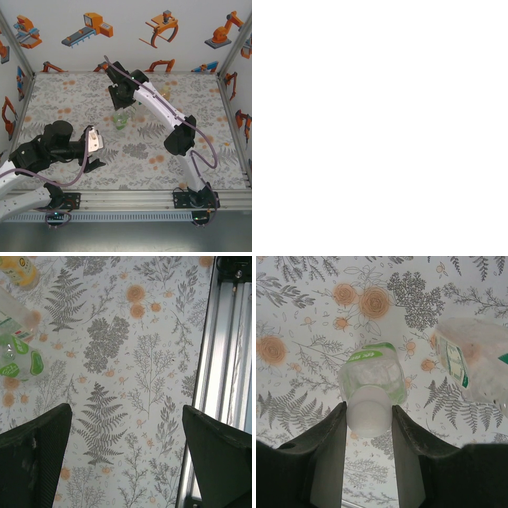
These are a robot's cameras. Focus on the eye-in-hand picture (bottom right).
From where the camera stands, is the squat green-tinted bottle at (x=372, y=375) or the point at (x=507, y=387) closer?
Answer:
That would be the point at (x=507, y=387).
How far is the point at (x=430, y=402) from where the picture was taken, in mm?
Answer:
The camera is 332 mm from the point at (x=430, y=402).
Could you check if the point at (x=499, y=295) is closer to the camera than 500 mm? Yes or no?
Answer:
Yes.
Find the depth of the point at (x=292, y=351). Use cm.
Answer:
I'd say 31.0 cm.
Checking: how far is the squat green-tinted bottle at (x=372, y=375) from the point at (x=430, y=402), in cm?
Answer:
Roughly 19.1 cm in a straight line.
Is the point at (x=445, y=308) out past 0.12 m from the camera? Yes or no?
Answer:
Yes.
